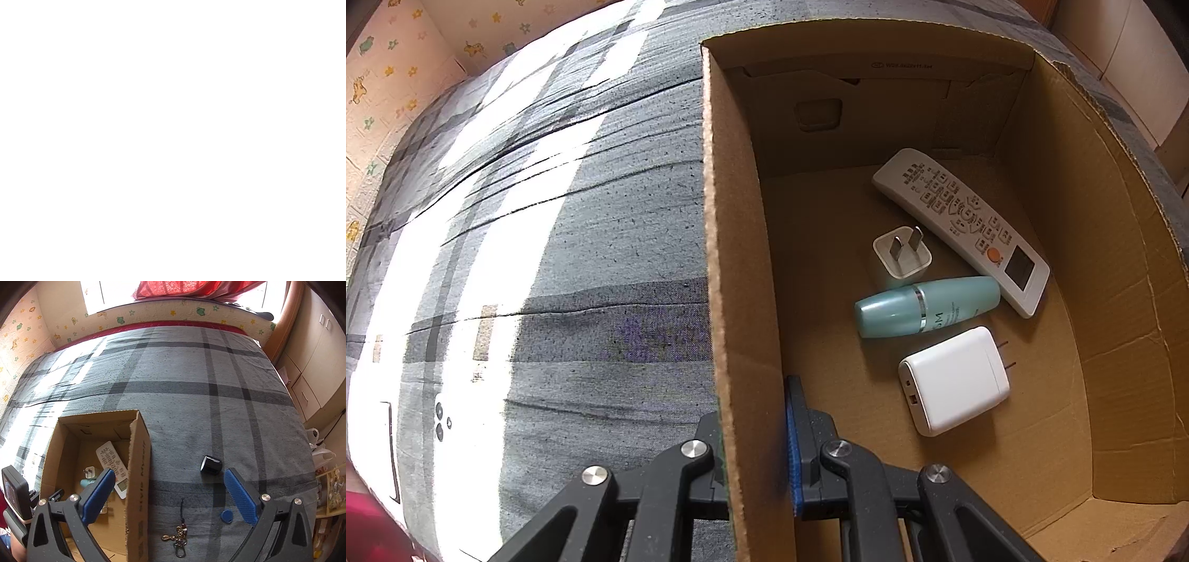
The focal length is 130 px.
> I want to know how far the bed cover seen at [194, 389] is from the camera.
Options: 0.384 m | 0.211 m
0.384 m
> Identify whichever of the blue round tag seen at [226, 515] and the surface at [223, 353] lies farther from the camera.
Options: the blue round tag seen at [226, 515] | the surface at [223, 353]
the surface at [223, 353]
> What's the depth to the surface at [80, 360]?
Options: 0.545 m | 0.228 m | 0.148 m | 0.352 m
0.545 m
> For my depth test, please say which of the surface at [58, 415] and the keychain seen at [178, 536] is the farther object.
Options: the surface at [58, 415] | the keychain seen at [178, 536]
the surface at [58, 415]
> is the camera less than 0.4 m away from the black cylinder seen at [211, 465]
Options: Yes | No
Yes
